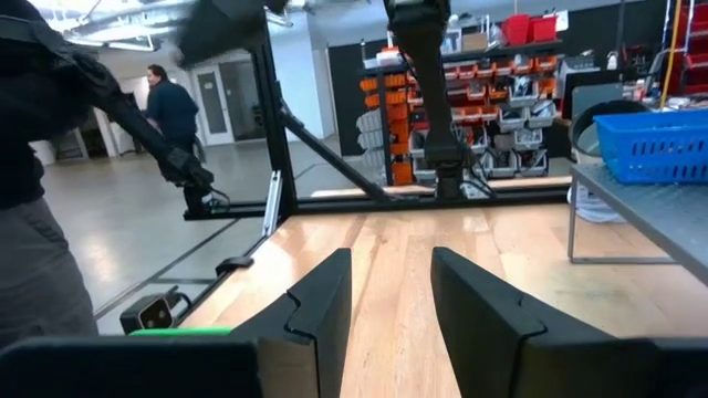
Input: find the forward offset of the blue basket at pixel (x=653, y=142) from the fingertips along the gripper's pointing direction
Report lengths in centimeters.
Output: 24.7 cm
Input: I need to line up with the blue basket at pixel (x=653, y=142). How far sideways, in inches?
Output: 10.9 in to the right
